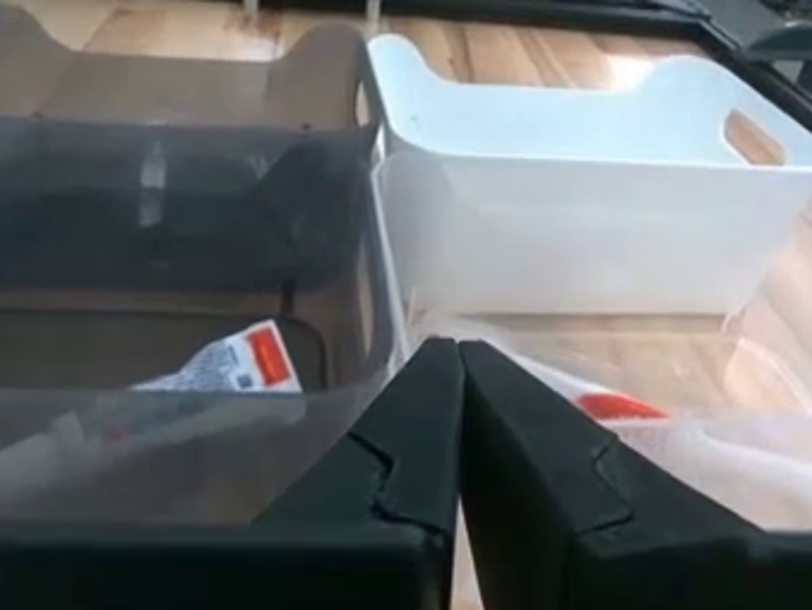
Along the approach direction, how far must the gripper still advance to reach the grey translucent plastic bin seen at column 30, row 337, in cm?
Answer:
~17.6 cm.
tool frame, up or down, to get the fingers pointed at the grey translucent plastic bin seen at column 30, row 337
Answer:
Down.
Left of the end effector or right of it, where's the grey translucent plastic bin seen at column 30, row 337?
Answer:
Left.
